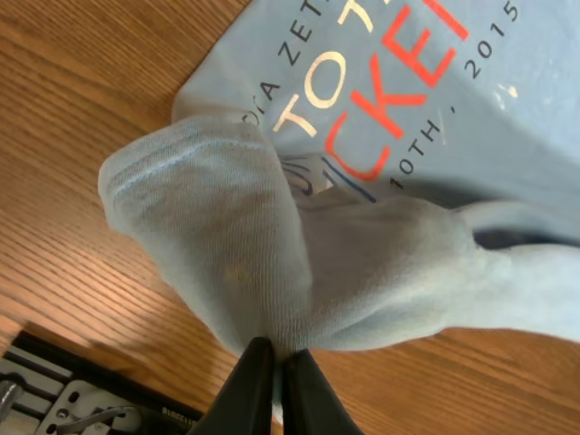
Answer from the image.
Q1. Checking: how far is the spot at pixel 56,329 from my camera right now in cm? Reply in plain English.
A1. Seen from the camera, the spot at pixel 56,329 lies at a depth of 31.2 cm.

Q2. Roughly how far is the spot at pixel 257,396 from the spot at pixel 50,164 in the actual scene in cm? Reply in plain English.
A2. From the spot at pixel 257,396 to the spot at pixel 50,164 it is 27.6 cm.

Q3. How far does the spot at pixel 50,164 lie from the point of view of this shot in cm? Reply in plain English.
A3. The range from the camera to the spot at pixel 50,164 is 27.6 cm.

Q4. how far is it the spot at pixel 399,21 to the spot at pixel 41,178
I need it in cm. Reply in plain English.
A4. Between the spot at pixel 399,21 and the spot at pixel 41,178, the distance is 28.4 cm.

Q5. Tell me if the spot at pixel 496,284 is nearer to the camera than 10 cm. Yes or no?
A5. no

